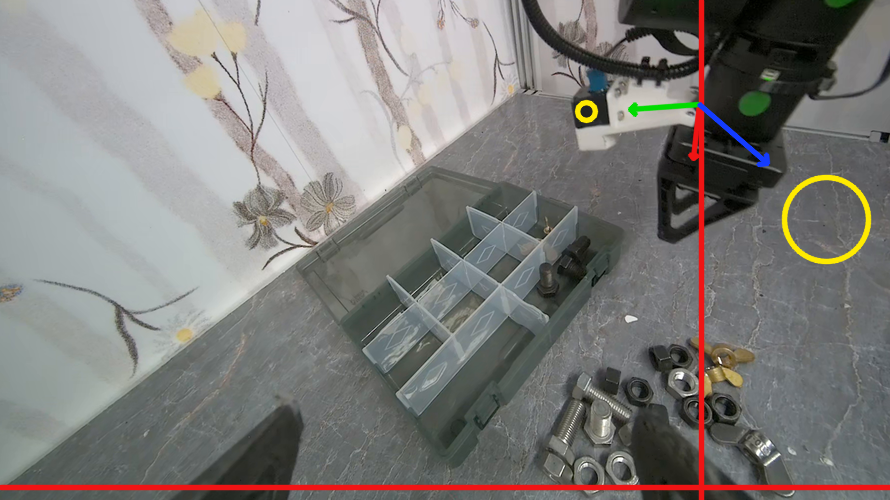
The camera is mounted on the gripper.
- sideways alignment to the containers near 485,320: 2.6 centimeters right
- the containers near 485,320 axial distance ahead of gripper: 22.2 centimeters
